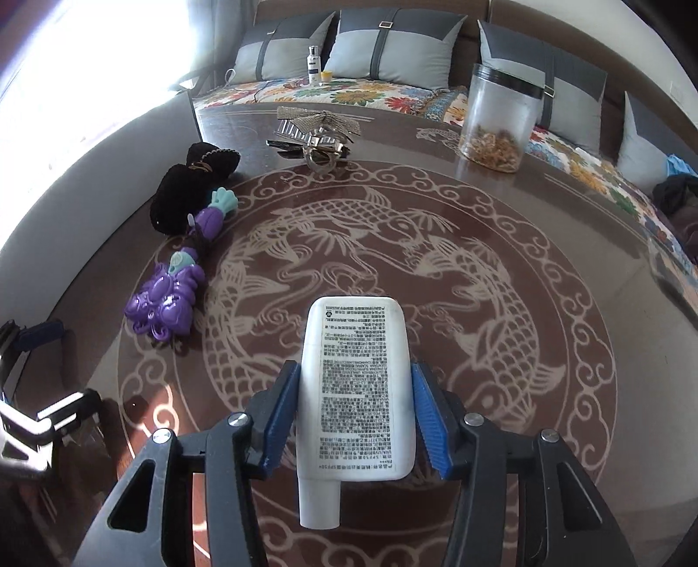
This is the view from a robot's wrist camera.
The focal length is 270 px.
The plastic jar seen at (501, 117) to the glossy brown table seen at (436, 244), how far? Give it in cm. Just the number.
19.6
Depth of the plastic jar seen at (501, 117) from the viewer? Give it in cm. Just the number.
21.2
So how far away from us is the glossy brown table seen at (436, 244) in this picture? Give it in cm. Just the number.
17.7
Is it more than 5cm from the camera to the white squeeze tube seen at (356, 384)? True or false?
true
How far into the scene is the spot at (201, 159), counting from the camera? Give it in cm. Just the number.
19.4
